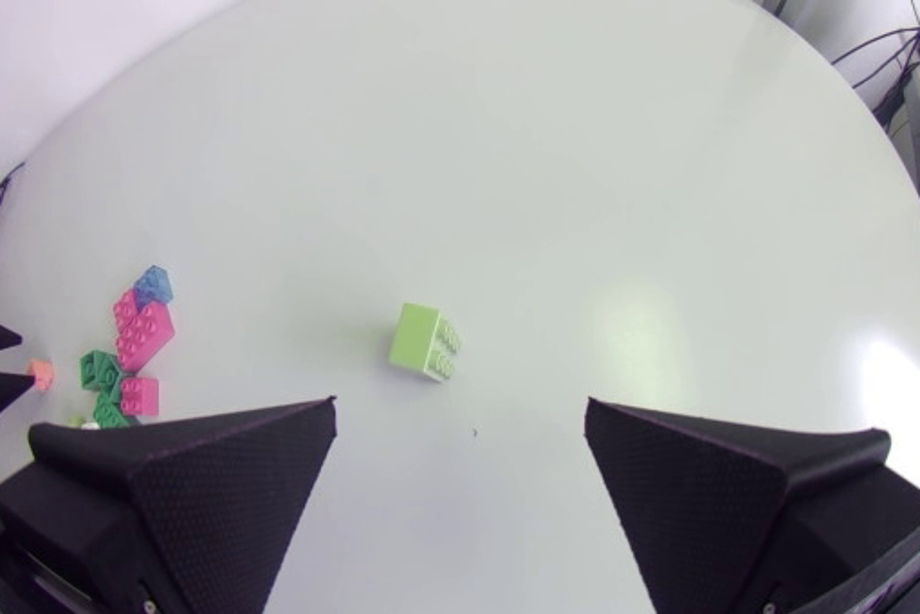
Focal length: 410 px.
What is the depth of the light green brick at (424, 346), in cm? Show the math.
Physical size ~ 3.0 cm
Edges: (418, 371), (435, 310)
Size in the image = sqrt((435 - 418)**2 + (371 - 310)**2) = 63 px
Depth = focal length * physical size / size in the image = 410 * 3.0 / 63 = 19.5 cm
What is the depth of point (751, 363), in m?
0.230
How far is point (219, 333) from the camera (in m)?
0.275
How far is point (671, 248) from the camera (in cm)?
25.8
